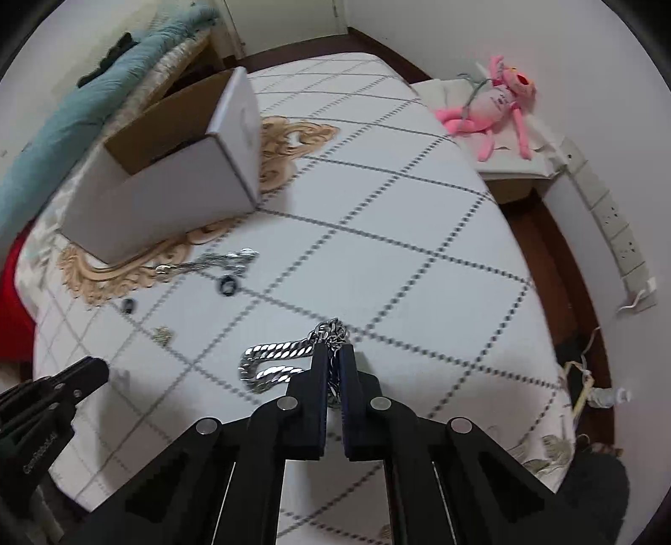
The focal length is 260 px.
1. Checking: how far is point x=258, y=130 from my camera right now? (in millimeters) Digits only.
201
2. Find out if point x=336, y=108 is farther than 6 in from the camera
yes
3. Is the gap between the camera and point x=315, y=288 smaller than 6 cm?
no
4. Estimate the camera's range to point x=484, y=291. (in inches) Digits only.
5.3
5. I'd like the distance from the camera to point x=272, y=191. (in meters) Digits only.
0.183
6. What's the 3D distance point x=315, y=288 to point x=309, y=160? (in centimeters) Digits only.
10.8
